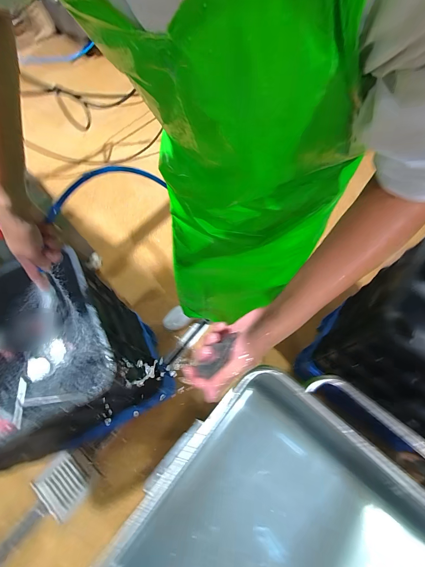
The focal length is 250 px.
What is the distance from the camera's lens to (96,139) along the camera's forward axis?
67.99 inches

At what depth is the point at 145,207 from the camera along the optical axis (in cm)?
151.3

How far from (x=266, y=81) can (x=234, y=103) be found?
0.034 m

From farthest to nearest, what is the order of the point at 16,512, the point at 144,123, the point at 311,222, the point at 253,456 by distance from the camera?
the point at 144,123
the point at 16,512
the point at 253,456
the point at 311,222

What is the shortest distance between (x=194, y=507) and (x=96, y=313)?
59.5 cm

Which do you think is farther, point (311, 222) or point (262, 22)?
point (311, 222)

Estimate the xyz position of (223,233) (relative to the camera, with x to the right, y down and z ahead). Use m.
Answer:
(0.025, -0.109, 0.557)

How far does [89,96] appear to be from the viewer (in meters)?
1.495

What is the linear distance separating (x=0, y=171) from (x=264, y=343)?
409mm

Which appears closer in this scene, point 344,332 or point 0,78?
point 0,78

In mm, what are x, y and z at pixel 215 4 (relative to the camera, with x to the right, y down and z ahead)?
(1, -156, 142)

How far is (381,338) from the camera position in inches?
22.01

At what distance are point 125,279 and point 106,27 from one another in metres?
1.226

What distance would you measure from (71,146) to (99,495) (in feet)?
6.089

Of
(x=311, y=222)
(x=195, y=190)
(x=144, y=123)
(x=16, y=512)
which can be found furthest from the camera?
(x=144, y=123)

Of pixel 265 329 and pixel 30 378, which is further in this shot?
pixel 30 378

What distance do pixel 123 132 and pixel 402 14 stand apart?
206.6 cm

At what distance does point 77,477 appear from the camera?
3.190ft

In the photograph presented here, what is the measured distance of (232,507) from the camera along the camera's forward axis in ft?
2.364

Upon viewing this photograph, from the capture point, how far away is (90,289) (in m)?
0.571

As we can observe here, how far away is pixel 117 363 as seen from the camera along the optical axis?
489mm

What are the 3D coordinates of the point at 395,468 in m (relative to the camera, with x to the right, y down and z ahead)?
(0.293, 0.296, 0.407)

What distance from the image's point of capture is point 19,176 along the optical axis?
0.360 m
